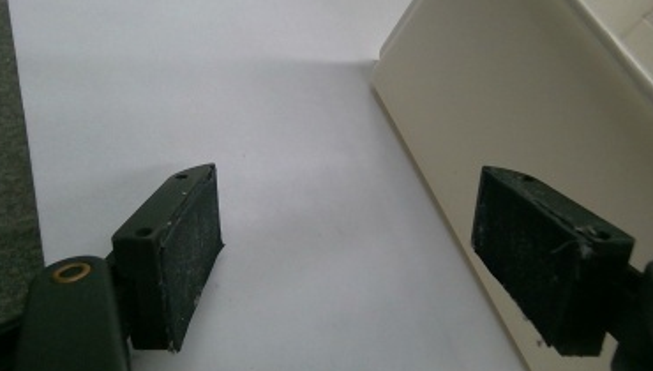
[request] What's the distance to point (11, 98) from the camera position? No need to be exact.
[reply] Depth: 78 centimetres.
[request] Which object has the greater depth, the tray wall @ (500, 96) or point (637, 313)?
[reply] The farther one is the tray wall @ (500, 96).
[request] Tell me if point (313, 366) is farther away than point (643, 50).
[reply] No.
